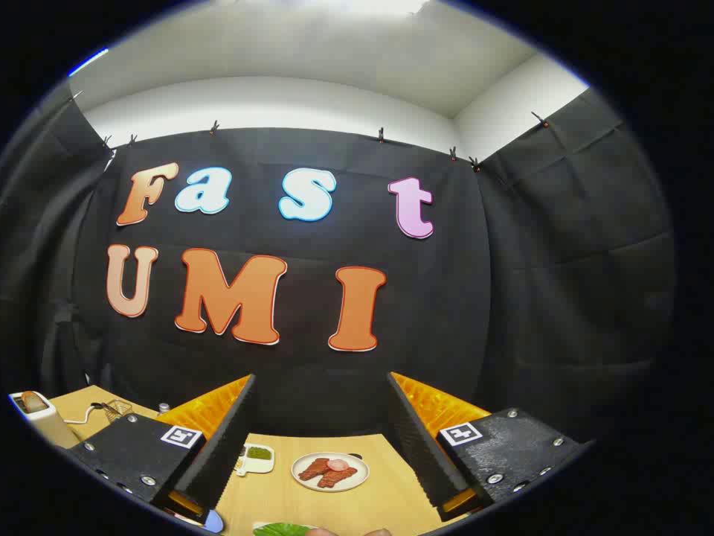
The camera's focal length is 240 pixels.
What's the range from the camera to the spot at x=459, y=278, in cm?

Roughly 91.8 cm from the viewpoint.

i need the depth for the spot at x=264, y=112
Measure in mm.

Depth: 1134 mm.

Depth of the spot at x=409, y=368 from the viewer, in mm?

It's 801 mm away.

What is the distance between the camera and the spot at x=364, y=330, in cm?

80.2 cm from the camera.

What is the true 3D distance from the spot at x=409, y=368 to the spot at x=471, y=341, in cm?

Close to 29.2 cm.

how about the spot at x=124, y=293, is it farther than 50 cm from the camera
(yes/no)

yes

